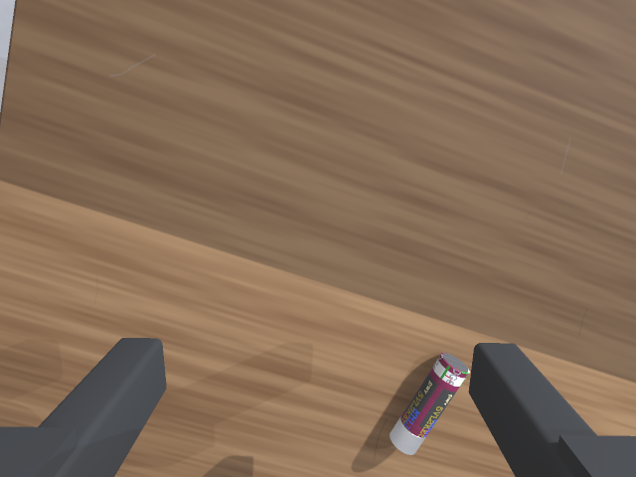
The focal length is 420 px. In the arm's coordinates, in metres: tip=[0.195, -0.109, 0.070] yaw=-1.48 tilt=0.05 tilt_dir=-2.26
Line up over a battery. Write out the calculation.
Battery: at (428, 402)
Spot straight below the gripper: (314, 294)
Offset right in the image: about 0.052 m
Offset up in the image: about -0.048 m
Image right, in the arm's axes = (cos(yaw), sin(yaw)) = (cos(-1.48), sin(-1.48)) = (0.091, -0.996)
Image up, in the arm's axes = (-sin(yaw), cos(yaw)) = (0.996, 0.091)
Move = offset right * image right + offset up * image up = 0.052 * (0.091, -0.996) + (-0.048) * (0.996, 0.091) = (-0.043, -0.056) m
Goal = tip + move = (0.195, -0.109) + (-0.043, -0.056) = (0.152, -0.165) m
Distance to move = sqrt((-0.043)^2 + (-0.056)^2) = 0.071 m
Lined up already (within 0.02 m)? 0.071 >= 0.02, so no
